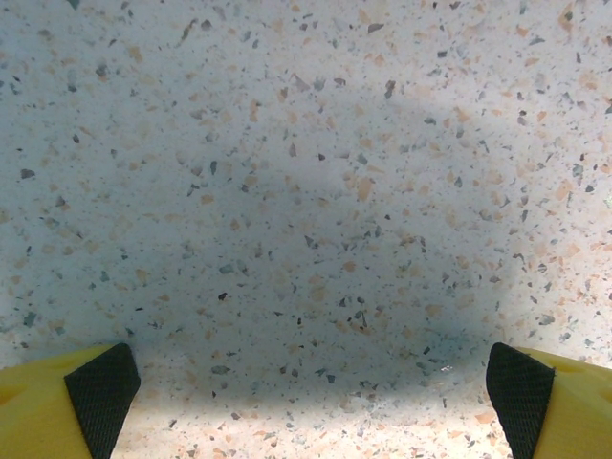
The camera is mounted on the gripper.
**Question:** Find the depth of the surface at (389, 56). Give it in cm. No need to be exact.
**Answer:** 9

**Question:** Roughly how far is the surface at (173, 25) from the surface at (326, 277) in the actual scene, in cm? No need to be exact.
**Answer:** 7

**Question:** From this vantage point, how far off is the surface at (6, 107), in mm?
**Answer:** 81

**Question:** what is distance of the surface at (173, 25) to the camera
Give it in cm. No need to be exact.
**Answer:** 8

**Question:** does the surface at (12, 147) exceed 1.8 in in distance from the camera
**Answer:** yes

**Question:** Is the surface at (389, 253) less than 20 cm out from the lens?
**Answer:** yes

